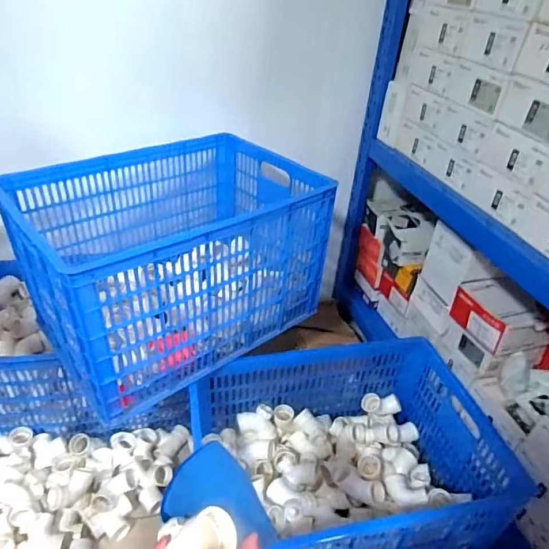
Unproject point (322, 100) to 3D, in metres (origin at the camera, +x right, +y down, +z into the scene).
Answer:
(0.160, -0.574, 1.436)

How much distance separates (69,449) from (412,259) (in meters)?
1.144

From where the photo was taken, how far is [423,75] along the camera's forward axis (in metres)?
1.144

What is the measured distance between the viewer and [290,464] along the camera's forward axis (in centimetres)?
110.7

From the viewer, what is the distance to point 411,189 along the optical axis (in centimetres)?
129.9

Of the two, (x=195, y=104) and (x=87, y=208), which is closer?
(x=87, y=208)

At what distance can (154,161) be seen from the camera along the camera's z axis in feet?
3.892

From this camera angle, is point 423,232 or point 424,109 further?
point 423,232

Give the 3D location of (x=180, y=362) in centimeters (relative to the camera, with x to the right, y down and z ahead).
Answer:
(-21.4, 20.0, 97.6)

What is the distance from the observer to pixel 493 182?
3.172 ft

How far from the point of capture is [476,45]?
0.959 m

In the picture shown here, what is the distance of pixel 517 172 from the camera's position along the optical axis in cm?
89.9

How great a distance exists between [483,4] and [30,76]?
4.162ft

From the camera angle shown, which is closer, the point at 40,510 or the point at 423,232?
the point at 40,510

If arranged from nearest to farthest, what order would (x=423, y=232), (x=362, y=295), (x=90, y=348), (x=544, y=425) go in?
(x=90, y=348)
(x=544, y=425)
(x=423, y=232)
(x=362, y=295)

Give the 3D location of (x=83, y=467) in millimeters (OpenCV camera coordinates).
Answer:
(-518, 525, 1160)

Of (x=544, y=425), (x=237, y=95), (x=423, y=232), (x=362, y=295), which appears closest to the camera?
(x=544, y=425)

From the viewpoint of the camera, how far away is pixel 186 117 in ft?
5.100

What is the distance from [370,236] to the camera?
1.532 metres

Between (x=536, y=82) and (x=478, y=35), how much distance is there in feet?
0.650

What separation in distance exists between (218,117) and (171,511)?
1.329m

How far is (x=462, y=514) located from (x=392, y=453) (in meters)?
0.264

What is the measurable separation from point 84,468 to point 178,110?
3.881 feet
